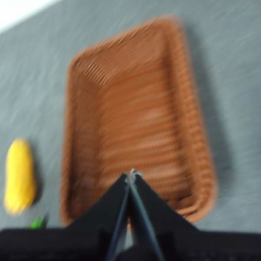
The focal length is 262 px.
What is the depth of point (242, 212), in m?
0.301
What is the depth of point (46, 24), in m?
0.647
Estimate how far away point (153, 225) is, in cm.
8.1
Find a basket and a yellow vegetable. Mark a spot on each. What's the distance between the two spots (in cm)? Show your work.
Basket: at (137, 118), depth ≈ 39.6 cm
Yellow vegetable: at (20, 174), depth ≈ 43.4 cm
Gap across the image ≈ 21.2 cm
Depth gap = 43.4 - 39.6 = 3.8 cm
Total distance = sqrt(gap across the image^2 + depth gap^2) = sqrt(21.2^2 + 3.8^2) = 21.5 cm
